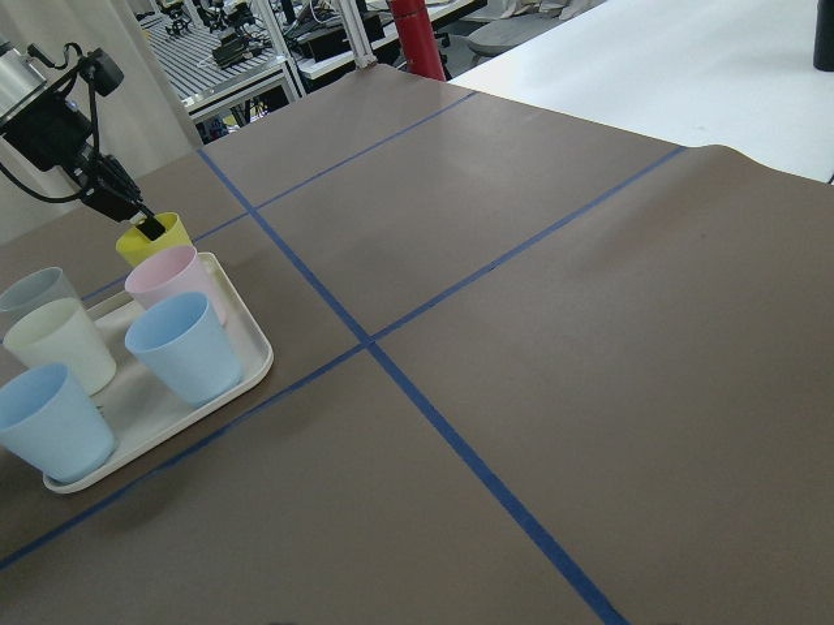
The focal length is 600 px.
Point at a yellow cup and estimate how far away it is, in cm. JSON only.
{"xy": [134, 246], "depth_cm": 67.9}
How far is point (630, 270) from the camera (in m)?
0.512
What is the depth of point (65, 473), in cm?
50.2
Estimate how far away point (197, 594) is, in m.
0.395
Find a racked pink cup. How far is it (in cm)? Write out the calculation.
Pixel: (175, 270)
Endpoints: (131, 270), (215, 286)
Span in pixels = sqrt((215 - 131)^2 + (286 - 270)^2) = 86 px
True span: about 8.3 cm
Depth = focal length * true span / span in pixels = 600 * 8.3 / 86 = 57.9 cm
